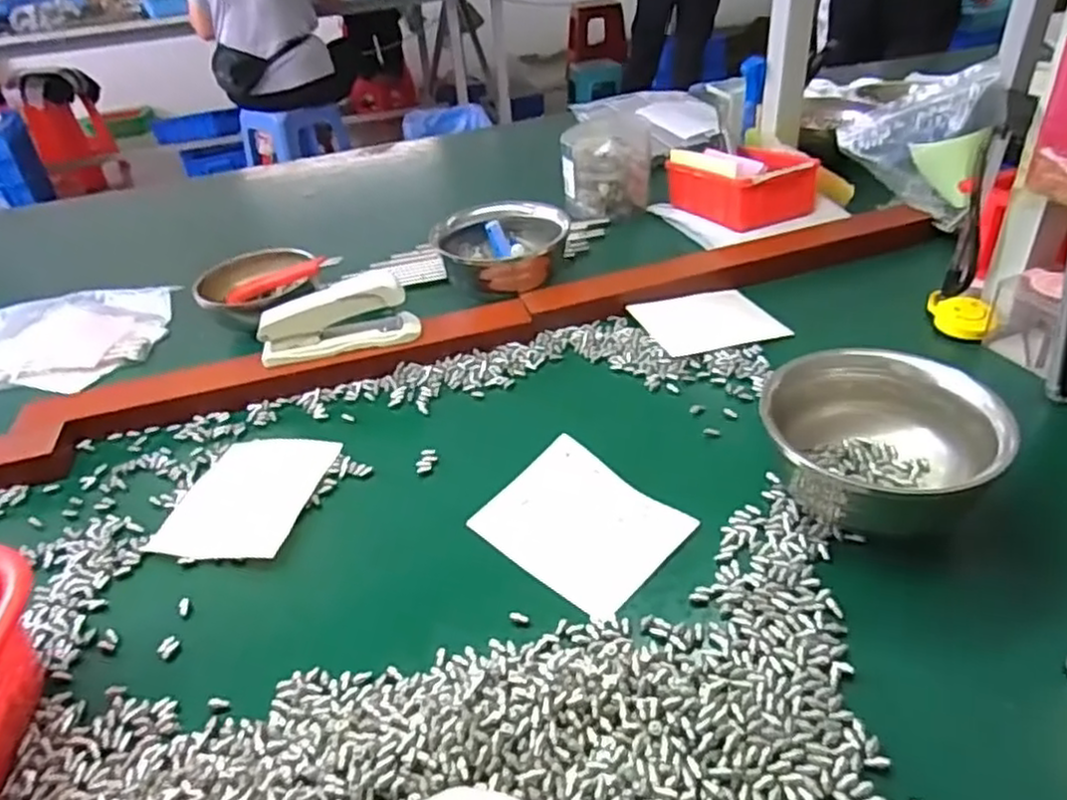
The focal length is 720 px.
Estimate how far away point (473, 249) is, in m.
0.63
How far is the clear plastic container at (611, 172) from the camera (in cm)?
80.8
